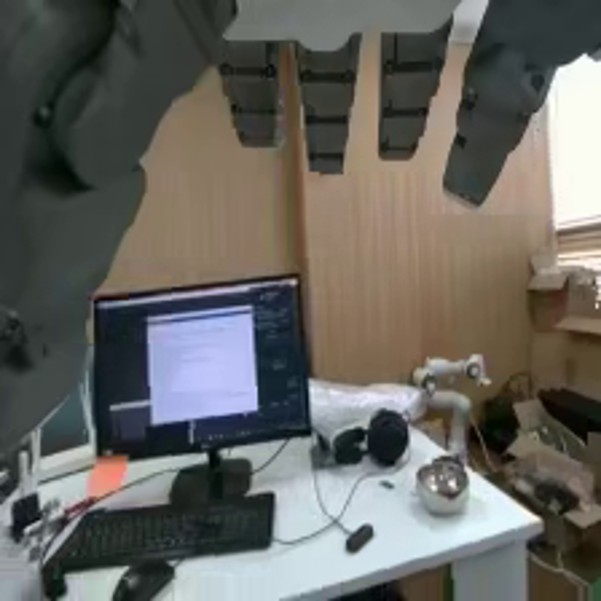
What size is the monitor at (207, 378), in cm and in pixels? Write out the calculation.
Real span ≈ 53.7 cm
Opposite edges: (94, 390), (308, 368)
Span in pixels = √((308 - 94)² + (390 - 368)²) = 215 px
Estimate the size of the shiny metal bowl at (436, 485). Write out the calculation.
Real span ≈ 10.6 cm
Opposite edges: (417, 485), (468, 485)
Span in pixels = 468 - 417 = 51 px
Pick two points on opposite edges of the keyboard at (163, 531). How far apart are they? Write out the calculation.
Real span ≈ 41.8 cm
Opposite edges: (65, 543), (271, 519)
Span in pixels = √((271 - 65)² + (543 - 519)²) = 207 px
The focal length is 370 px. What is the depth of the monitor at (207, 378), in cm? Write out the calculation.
Distance = focal length · real span / span in pixels = 370 · 53.7 / 215 = 92.4 cm
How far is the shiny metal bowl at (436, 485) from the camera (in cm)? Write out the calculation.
Distance = focal length · real span / span in pixels = 370 · 10.6 / 51 = 76.9 cm
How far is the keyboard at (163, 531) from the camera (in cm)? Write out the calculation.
Distance = focal length · real span / span in pixels = 370 · 41.8 / 207 = 74.7 cm
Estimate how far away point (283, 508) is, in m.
0.83
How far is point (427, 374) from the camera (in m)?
2.55
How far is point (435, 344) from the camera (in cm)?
281.9
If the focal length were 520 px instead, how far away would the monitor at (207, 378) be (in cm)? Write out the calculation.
Distance = focal length · real span / span in pixels = 520 · 53.7 / 215 = 129.9 cm
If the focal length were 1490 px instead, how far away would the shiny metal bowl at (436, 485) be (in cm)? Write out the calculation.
Distance = focal length · real span / span in pixels = 1490 · 10.6 / 51 = 309.7 cm
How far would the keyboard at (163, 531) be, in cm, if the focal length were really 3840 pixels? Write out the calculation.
Distance = focal length · real span / span in pixels = 3840 · 41.8 / 207 = 775.4 cm
